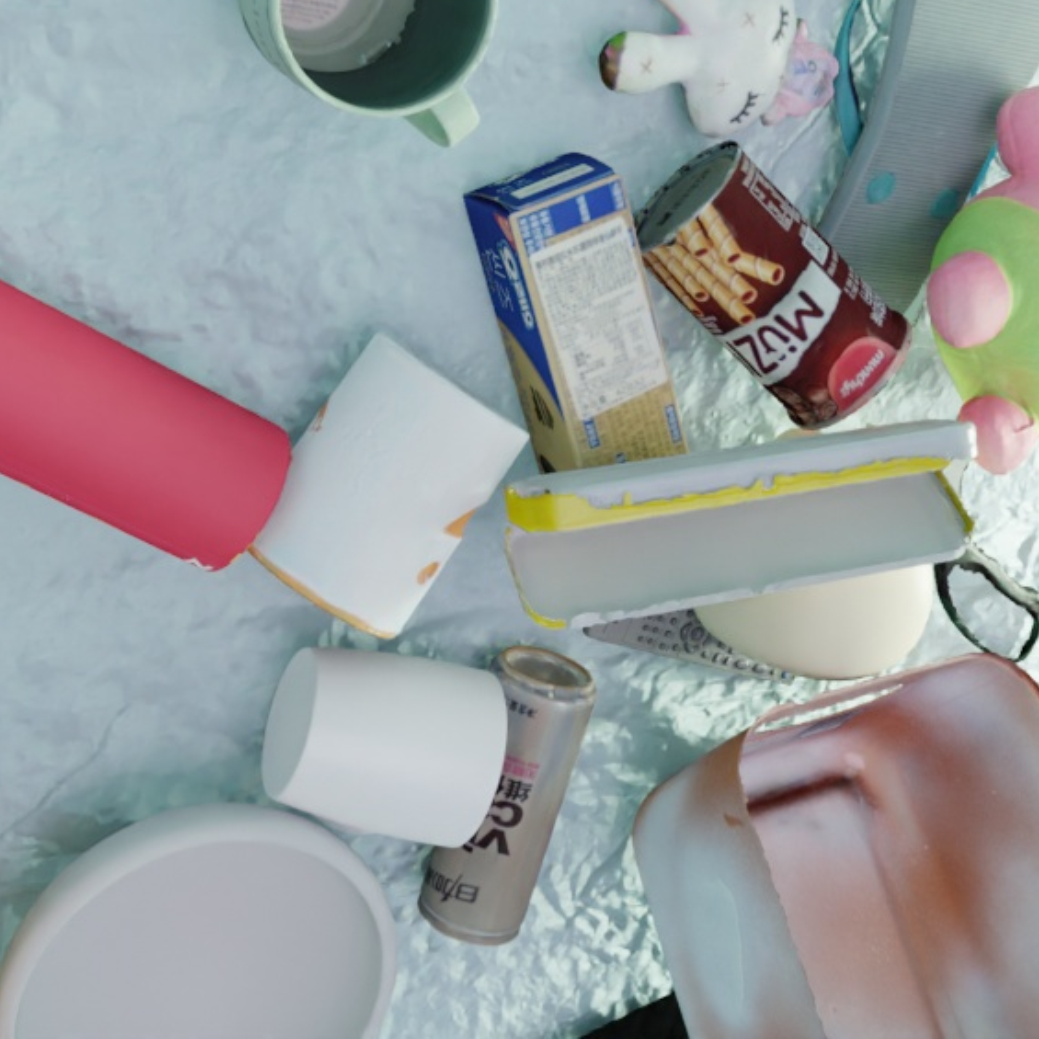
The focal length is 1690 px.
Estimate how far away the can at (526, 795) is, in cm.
81.2
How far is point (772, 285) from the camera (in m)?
0.729
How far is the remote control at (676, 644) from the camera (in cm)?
85.7
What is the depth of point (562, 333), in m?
0.736
